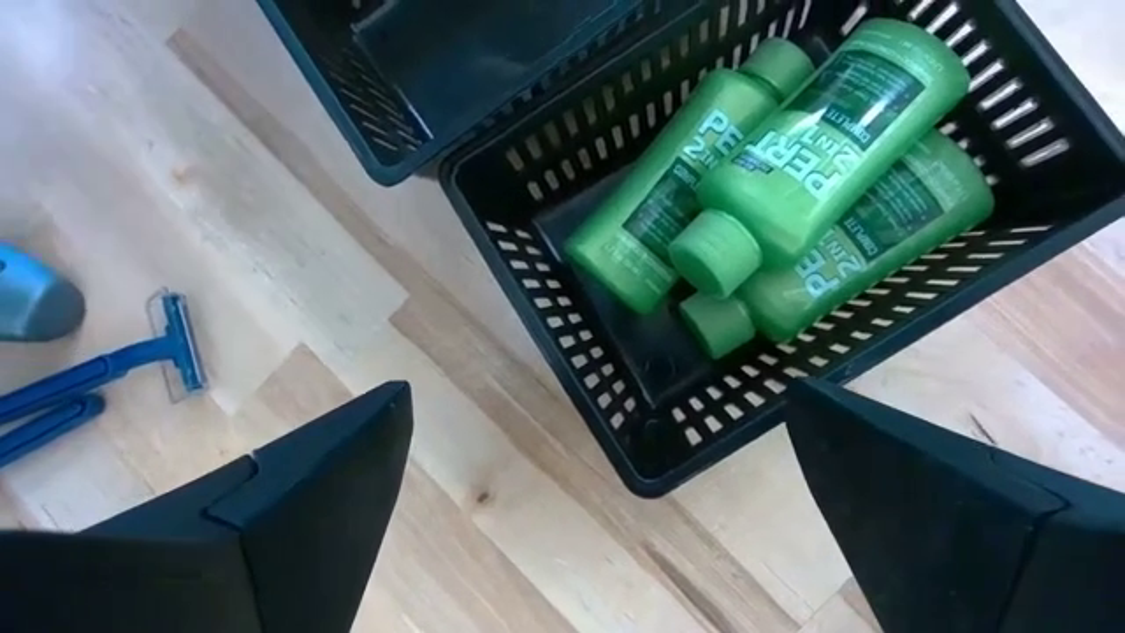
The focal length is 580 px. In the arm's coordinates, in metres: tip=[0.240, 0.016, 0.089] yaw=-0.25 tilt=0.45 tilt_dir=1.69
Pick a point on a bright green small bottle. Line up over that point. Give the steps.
Bright green small bottle: at (932, 201)
Going straight down, the gripper lands at: (636, 386)
Error right in the picture ~ 0.089 m
Error up in the picture ~ 0.057 m
Picture right, in the arm's axes = (cos(yaw), sin(yaw)) = (cos(-0.25), sin(-0.25)) = (0.969, -0.247)
Picture up, in the arm's axes = (-sin(yaw), cos(yaw)) = (0.247, 0.969)
Move = error right * picture right + error up * picture up = 0.089 * (0.969, -0.247) + 0.057 * (0.247, 0.969) = (0.100, 0.033) m
Target = tip + move = (0.240, 0.016) + (0.100, 0.033) = (0.340, 0.049) m
Length of the move = sqrt(0.100**2 + 0.033**2) = 0.105 m
Lined up already (within 0.02 m)? 0.105 >= 0.02, so no
